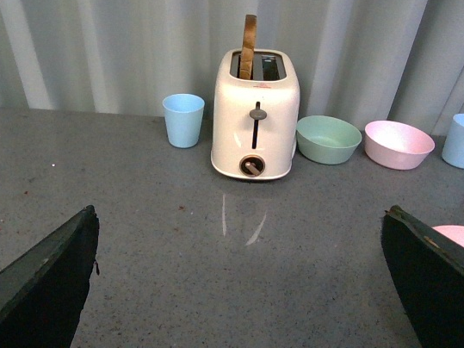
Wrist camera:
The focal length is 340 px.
What's the actual width across the toaster? That'd be about 12.6 centimeters.
From this vantage point, how far off is the toaster? I'd say 49.0 centimeters.
